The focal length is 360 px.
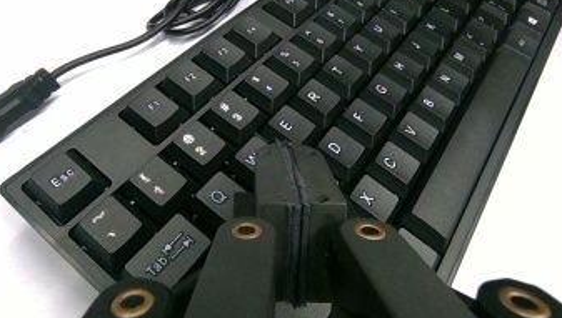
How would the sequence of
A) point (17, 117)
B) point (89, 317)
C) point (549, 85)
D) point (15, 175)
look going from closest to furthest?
point (89, 317) < point (15, 175) < point (17, 117) < point (549, 85)

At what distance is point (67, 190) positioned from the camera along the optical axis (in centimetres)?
10.5

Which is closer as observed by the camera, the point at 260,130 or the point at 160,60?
the point at 260,130

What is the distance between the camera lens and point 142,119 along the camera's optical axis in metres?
0.122

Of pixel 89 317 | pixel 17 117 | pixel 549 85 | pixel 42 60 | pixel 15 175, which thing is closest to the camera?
pixel 89 317

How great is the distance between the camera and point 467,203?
0.138 metres

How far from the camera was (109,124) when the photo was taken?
0.401 ft

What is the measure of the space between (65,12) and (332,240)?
0.577 feet

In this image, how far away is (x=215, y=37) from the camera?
153 millimetres

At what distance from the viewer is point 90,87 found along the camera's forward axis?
0.494 ft

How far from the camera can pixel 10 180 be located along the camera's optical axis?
10.6cm

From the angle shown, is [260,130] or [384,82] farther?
[384,82]

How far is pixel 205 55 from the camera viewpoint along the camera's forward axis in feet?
0.468

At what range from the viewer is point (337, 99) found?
145 millimetres

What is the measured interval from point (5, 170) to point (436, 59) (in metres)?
0.188

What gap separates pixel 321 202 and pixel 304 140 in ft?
0.186

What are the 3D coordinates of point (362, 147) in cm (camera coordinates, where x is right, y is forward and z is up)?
(3.0, 13.6, 0.4)

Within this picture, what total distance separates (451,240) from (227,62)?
104mm

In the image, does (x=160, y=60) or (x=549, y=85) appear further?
(x=549, y=85)

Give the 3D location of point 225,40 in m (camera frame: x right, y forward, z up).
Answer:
(-0.023, 0.148, 0.049)

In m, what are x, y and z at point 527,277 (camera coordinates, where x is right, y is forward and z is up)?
(0.091, 0.142, -0.044)

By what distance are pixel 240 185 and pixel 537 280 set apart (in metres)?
0.116

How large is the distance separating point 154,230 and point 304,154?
5.1 cm
